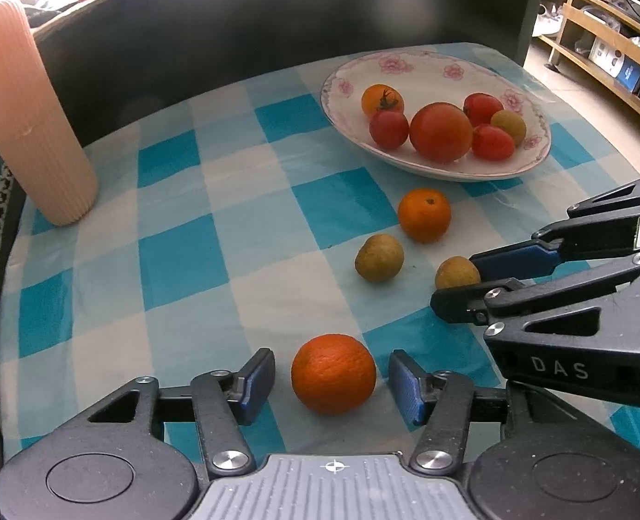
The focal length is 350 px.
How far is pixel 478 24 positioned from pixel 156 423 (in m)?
0.490

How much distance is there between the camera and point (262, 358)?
13.2 cm

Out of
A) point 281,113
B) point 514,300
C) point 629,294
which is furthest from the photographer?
point 281,113

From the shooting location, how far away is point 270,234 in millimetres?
211

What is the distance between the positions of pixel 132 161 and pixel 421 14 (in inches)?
13.28

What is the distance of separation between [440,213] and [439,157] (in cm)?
5.5

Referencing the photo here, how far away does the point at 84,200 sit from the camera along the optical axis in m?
0.225

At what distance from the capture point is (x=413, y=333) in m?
0.171

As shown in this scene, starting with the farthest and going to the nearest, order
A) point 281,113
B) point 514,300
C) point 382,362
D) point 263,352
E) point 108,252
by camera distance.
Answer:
point 281,113 > point 108,252 > point 382,362 > point 263,352 > point 514,300

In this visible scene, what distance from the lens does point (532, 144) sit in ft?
0.716

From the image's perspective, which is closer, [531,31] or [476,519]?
[476,519]

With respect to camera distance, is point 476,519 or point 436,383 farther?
point 436,383

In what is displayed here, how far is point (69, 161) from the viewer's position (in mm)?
199

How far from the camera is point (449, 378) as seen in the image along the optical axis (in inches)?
3.88

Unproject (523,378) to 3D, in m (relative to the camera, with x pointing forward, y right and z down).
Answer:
(0.090, 0.064, 0.037)

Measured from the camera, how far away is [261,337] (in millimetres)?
174

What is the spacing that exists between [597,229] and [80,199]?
328 mm

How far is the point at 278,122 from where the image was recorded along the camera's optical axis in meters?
0.277

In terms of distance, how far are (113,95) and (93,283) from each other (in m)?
0.192

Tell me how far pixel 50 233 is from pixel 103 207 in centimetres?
5.5

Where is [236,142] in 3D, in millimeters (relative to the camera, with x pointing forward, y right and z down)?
(266, -68, -96)

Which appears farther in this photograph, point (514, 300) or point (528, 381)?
point (514, 300)

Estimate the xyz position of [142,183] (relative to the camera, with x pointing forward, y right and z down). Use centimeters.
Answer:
(24.7, -14.3, -6.3)
